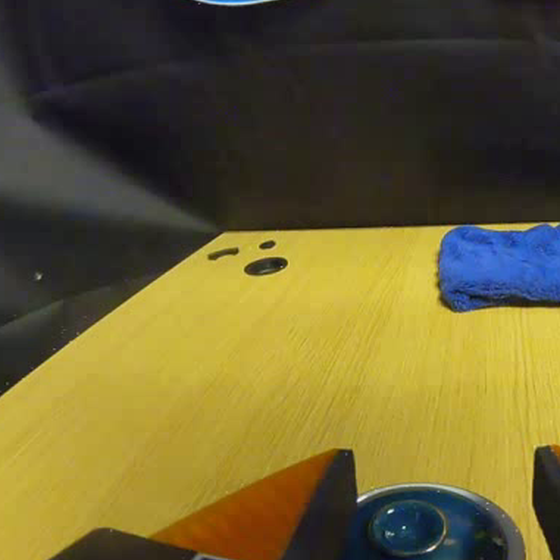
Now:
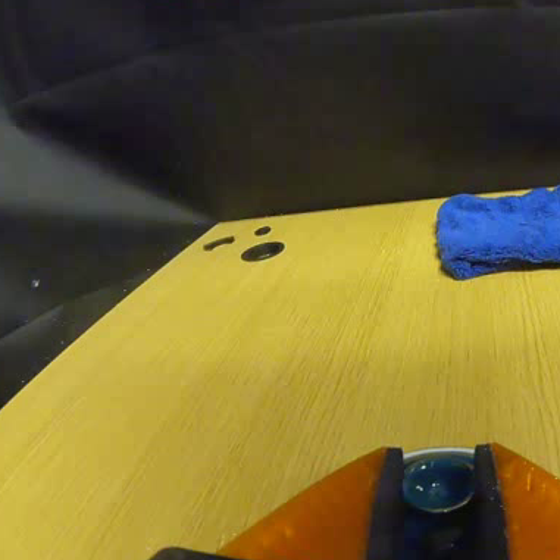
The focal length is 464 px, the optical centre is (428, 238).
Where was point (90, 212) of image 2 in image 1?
[98, 212]
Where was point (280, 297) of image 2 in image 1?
[280, 314]
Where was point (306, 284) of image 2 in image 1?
[307, 303]
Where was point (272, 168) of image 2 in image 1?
[282, 183]
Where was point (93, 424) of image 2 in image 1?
[87, 425]
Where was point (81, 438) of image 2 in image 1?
[74, 439]
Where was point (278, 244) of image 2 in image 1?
[281, 260]
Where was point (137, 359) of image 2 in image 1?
[134, 365]
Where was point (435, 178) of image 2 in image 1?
[441, 206]
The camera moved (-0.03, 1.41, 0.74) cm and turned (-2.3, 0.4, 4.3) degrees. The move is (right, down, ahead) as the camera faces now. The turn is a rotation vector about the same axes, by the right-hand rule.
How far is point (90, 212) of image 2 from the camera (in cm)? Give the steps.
Match in image 1: (98, 212)
Lens distortion: too large to triangulate
Depth by eye ≈ 57.1 cm
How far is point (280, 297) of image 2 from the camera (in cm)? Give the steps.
Match in image 1: (280, 314)
Lens distortion: too large to triangulate
Depth by eye ≈ 42.7 cm
